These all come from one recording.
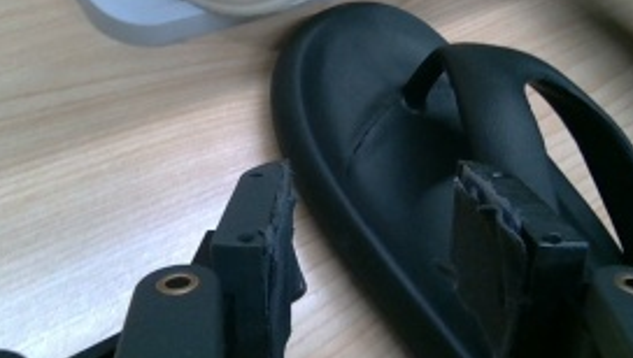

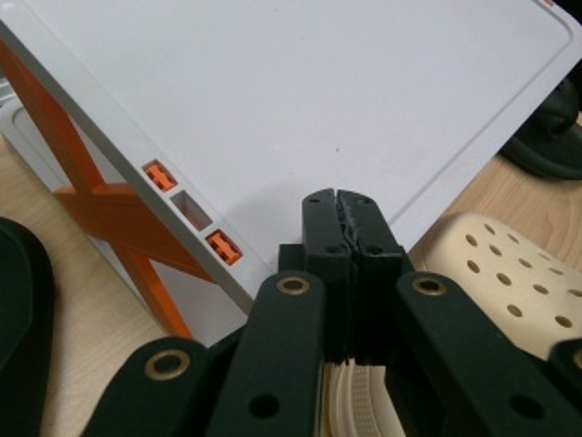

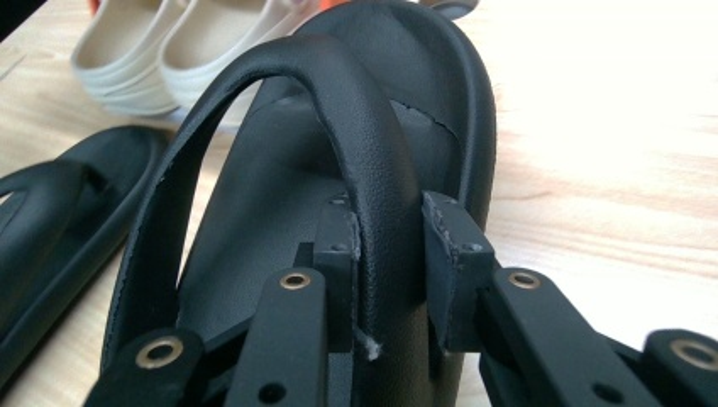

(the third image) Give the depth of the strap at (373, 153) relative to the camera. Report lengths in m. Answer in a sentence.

Measured from the camera, the strap at (373, 153) is 0.091 m away.

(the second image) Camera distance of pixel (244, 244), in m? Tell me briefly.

The z-distance from the camera to pixel (244, 244) is 0.105 m.

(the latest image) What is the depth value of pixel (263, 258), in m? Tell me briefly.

Pixel (263, 258) appears at a camera distance of 0.140 m.

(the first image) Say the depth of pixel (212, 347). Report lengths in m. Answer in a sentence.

The distance from the camera to pixel (212, 347) comes out to 0.060 m.

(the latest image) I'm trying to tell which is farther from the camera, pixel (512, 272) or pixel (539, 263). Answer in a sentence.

Depth comparison of pixel (512, 272) and pixel (539, 263): the farther is pixel (539, 263).

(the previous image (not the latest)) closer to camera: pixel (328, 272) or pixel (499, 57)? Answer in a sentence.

From the camera's viewpoint, the closer of pixel (328, 272) and pixel (499, 57) is pixel (328, 272).

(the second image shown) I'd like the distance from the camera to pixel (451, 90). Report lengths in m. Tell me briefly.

Pixel (451, 90) has a depth from the camera of 0.162 m.

